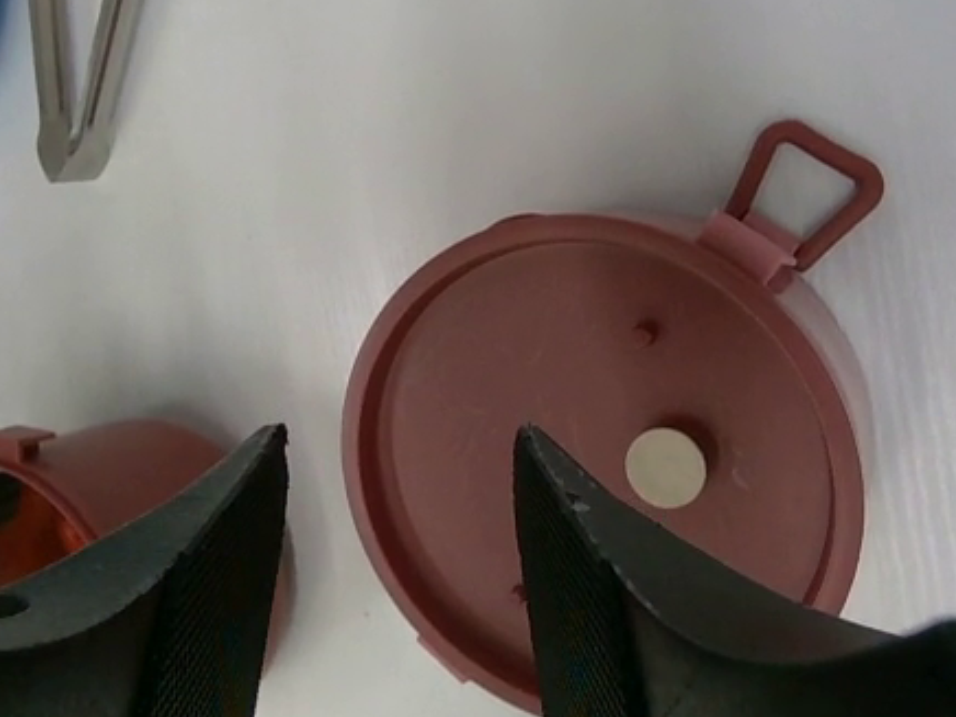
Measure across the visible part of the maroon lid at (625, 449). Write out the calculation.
Real size ≈ 14.4 cm
Edges: (349, 487), (849, 419)
Size in pixels = √((849 − 349)² + (487 − 419)²) = 505 px
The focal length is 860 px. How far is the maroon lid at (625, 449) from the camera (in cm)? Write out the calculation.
Distance = focal length × real size ÷ size in pixels = 860 × 14.4 ÷ 505 = 24.5 cm
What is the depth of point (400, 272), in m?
0.333
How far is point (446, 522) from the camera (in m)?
0.267
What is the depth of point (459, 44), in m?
0.309
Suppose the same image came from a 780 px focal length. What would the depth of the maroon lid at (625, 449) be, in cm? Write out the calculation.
Distance = focal length × real size ÷ size in pixels = 780 × 14.4 ÷ 505 = 22.2 cm
